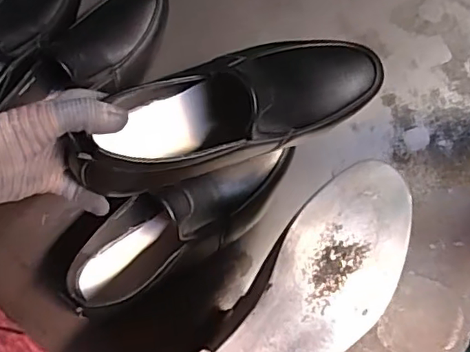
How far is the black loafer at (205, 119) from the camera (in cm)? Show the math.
Edges: (68, 164), (379, 57)
Physical size ≈ 28.8 cm
Apparent size = √((379 - 68)² + (164 - 57)²) = 329 px
Focal length ≈ 550 px
Depth = focal length × physical size / apparent size = 550 × 28.8 / 329 = 48.1 cm
